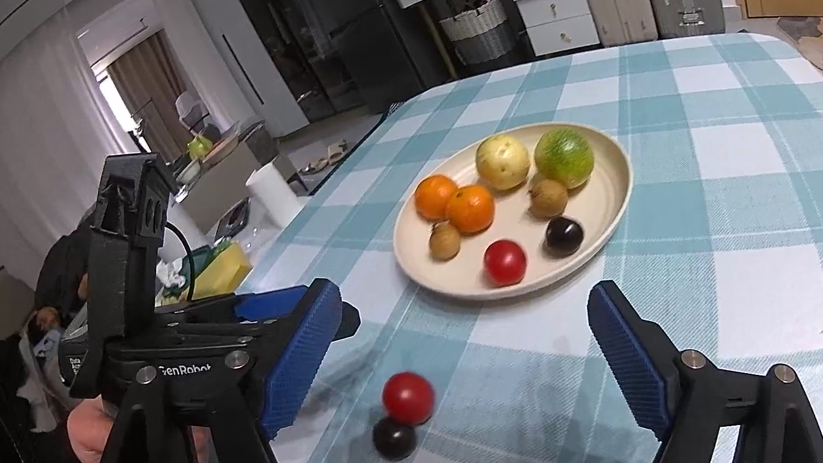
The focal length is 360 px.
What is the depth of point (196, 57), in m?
2.409
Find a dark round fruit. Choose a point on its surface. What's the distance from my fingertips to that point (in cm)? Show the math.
Where the fingertips would meet: at (468, 292), depth ≈ 12.9 cm
Dark round fruit: at (563, 232), depth ≈ 22.3 cm
Ahead = object depth - fingertip depth = 22.3 - 12.9 = 9.4 cm
Right of the fingertips ≈ 6.2 cm
Down from the fingertips ≈ -1.1 cm
Straight-line distance = sqrt(ahead^2 + right^2 + down^2) = sqrt(9.4^2 + 6.2^2 + (-1.1)^2) = 11.3 cm
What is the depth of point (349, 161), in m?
0.560
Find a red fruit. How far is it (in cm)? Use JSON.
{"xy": [407, 393], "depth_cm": 16.9}
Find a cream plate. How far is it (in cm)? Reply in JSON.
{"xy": [598, 203], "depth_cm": 25.6}
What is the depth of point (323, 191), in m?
0.513
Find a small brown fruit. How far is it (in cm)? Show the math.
Position in the image: (550, 195)
Edge pixels: (530, 198), (567, 198)
Span in pixels = 567 - 530 = 37 px
Real span ≈ 2.7 cm
Depth = focal length * real span / span in pixels = 360 * 2.7 / 37 = 26.3 cm
